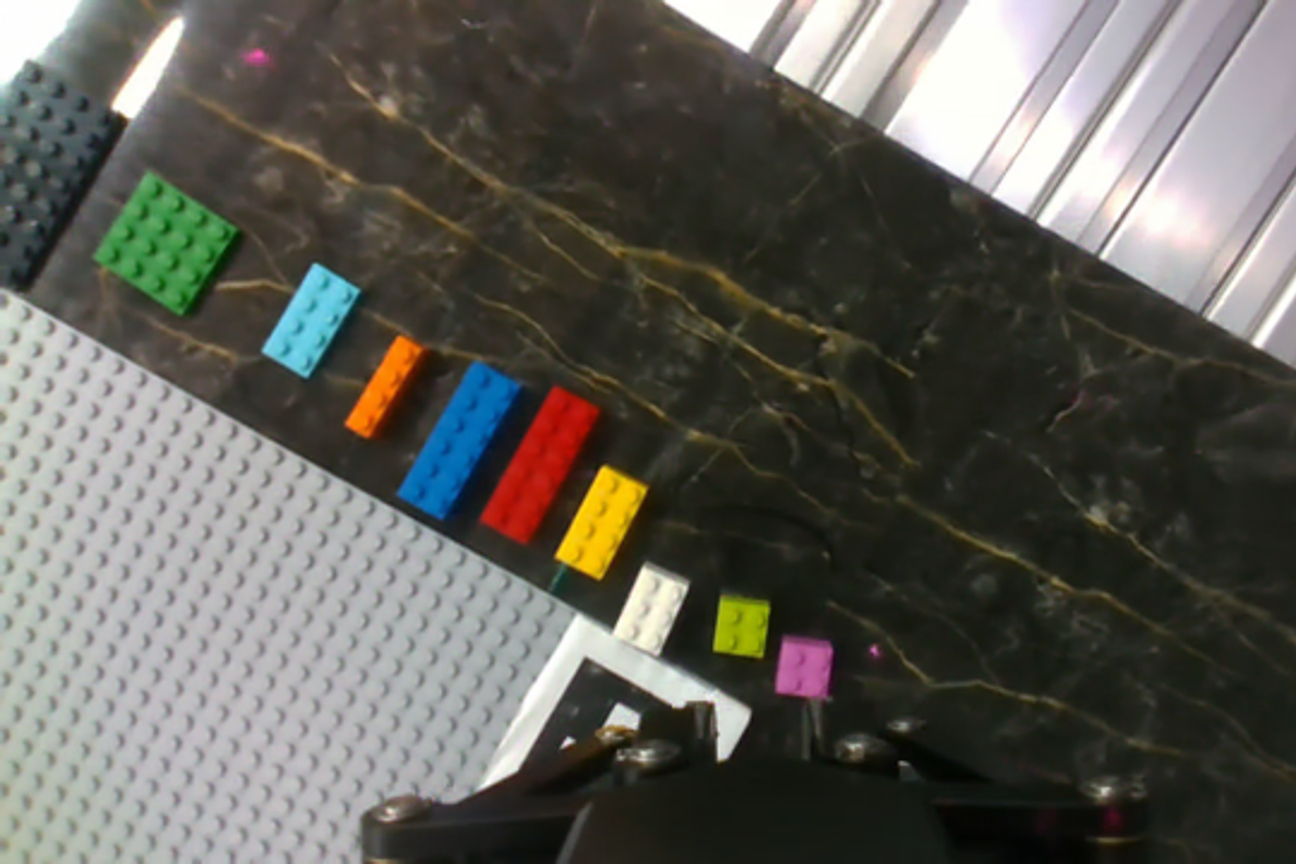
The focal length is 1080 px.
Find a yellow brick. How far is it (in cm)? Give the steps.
Pixel: (589, 548)
Endpoints: (578, 568), (625, 476)
Span in the image = √((625 − 578)² + (568 − 476)²) = 103 px
Actual span ≈ 3.2 cm
Depth = focal length × actual span / span in the image = 1080 × 3.2 / 103 = 33.6 cm
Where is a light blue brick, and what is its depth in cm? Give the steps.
Pixel: (327, 296)
Endpoints: (284, 366), (337, 277)
Span in the image = √((337 − 284)² + (366 − 277)²) = 104 px
Actual span ≈ 3.2 cm
Depth = focal length × actual span / span in the image = 1080 × 3.2 / 104 = 33.2 cm
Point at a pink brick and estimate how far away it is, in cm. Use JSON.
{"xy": [802, 680], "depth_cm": 34.0}
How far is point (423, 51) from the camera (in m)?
0.336
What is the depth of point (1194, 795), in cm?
35.6
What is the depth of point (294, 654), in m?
0.342
